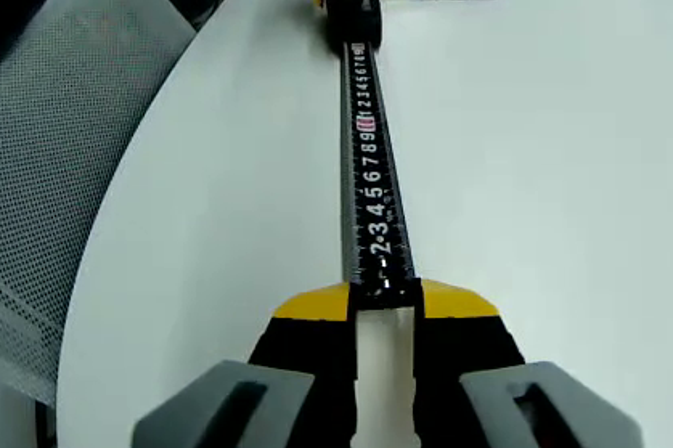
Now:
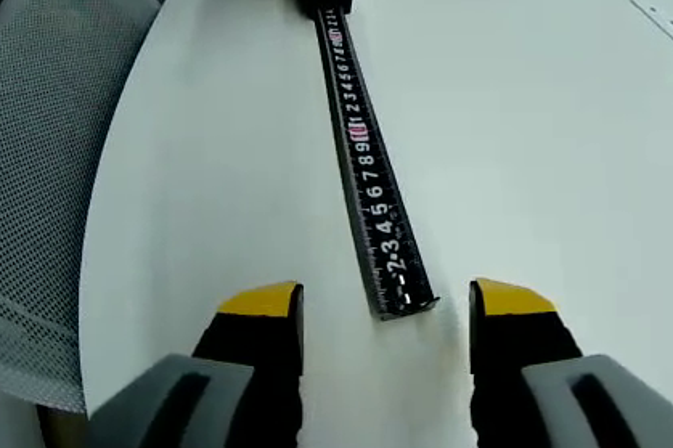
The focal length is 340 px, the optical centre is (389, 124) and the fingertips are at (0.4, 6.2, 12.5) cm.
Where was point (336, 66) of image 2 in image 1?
[355, 100]
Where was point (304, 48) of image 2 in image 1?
[326, 82]
